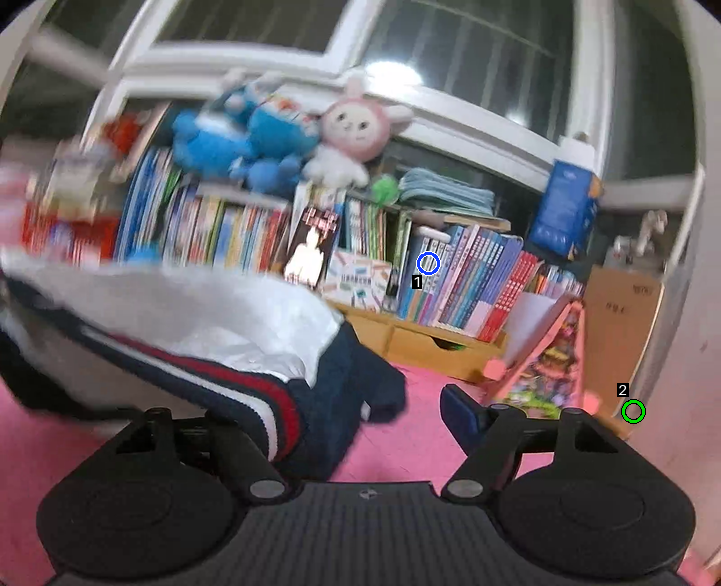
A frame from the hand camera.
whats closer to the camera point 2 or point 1 point 2
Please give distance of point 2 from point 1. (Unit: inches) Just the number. 18.8
